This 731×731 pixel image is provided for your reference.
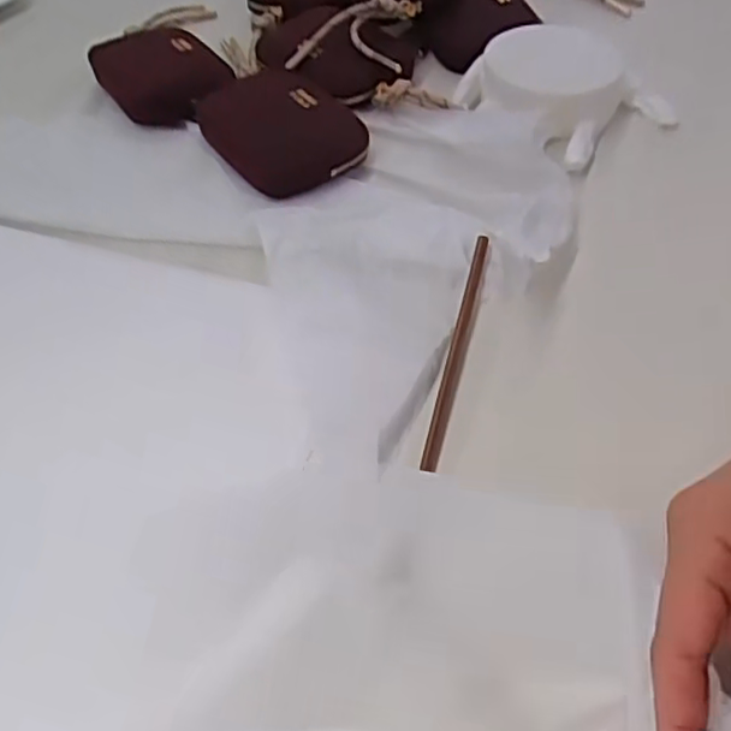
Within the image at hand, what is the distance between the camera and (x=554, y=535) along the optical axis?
11.46 inches

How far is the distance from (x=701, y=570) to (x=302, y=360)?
0.20 metres

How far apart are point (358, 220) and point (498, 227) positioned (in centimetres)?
8.4

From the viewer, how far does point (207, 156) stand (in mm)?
514

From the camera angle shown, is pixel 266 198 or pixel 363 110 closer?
pixel 266 198

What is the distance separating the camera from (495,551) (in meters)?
0.29

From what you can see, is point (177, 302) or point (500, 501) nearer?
point (500, 501)

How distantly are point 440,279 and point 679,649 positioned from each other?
0.758ft

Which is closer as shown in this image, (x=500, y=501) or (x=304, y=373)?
(x=500, y=501)

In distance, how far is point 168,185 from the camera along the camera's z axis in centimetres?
51.8

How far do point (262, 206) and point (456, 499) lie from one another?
248 millimetres

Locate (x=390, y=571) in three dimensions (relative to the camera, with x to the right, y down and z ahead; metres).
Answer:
(0.010, 0.081, 0.300)

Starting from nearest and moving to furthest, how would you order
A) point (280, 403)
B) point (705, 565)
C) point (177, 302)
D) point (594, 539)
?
point (705, 565)
point (594, 539)
point (280, 403)
point (177, 302)

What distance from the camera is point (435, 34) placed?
1.972 ft

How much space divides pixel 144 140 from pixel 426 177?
21.4 centimetres

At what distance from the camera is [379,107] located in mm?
537

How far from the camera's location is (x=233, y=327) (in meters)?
0.39

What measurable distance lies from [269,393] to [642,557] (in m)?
0.18

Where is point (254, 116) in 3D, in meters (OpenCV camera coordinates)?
(-0.074, -0.167, 0.512)

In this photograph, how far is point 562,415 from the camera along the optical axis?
35.2cm

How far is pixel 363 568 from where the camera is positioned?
0.987 ft

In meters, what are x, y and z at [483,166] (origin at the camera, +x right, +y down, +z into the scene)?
(0.073, -0.123, 0.474)

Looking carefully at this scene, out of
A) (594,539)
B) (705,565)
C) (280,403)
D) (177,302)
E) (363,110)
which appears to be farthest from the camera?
(363,110)
